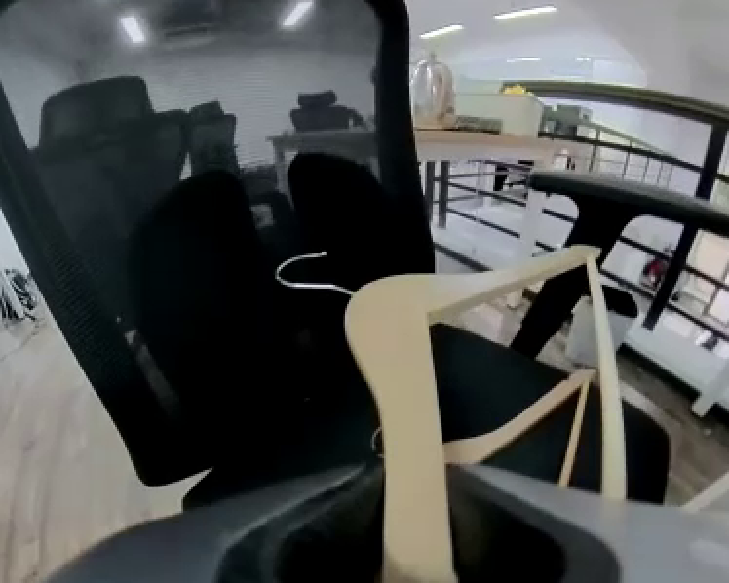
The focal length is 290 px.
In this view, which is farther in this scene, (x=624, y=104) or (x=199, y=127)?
(x=624, y=104)

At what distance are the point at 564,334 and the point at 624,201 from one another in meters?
1.087

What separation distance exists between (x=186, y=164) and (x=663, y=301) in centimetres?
146.3

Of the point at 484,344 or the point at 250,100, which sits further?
the point at 484,344

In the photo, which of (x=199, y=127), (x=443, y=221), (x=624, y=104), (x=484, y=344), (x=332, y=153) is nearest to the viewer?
(x=199, y=127)

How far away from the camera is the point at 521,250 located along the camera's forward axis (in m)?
1.190

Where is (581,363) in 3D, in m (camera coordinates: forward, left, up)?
(0.945, -0.853, -0.276)

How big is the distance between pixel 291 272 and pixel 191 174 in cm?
14.1

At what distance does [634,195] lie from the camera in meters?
0.234

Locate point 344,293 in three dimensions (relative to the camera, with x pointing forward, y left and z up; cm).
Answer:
(37.3, 2.6, -0.2)

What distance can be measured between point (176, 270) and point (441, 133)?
0.691m

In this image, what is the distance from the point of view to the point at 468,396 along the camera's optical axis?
354 mm

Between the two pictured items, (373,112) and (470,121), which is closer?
(373,112)

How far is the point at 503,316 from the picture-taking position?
1272mm

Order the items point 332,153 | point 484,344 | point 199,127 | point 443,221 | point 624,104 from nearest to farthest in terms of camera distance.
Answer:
point 199,127 < point 332,153 < point 484,344 < point 624,104 < point 443,221

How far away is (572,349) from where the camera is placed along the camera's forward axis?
976 mm

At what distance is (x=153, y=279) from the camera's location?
23.7 cm

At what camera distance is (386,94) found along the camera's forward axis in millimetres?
364

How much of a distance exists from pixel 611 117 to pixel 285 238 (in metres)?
6.015

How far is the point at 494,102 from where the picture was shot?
0.906 metres

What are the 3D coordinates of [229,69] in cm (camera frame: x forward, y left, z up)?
(24.9, 13.8, 21.9)

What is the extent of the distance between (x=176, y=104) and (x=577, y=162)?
14.832ft

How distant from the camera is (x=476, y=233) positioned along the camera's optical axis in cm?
182.8
